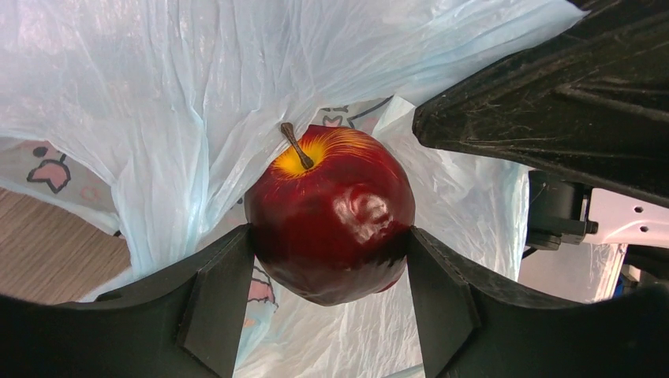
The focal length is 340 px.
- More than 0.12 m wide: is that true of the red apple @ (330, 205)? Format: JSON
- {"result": false}
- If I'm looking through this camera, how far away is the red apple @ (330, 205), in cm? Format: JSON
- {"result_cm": 11.9}
